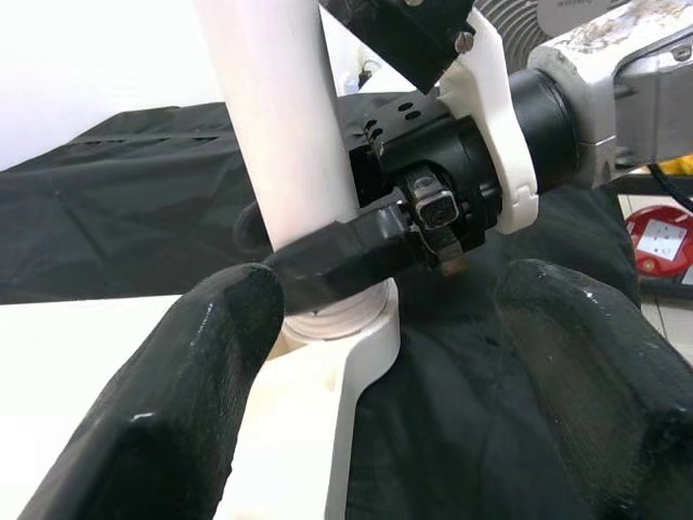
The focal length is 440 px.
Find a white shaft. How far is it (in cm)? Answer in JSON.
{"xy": [265, 43], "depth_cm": 13.8}
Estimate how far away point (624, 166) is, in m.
0.16
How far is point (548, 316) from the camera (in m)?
0.08
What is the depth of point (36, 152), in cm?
46.1
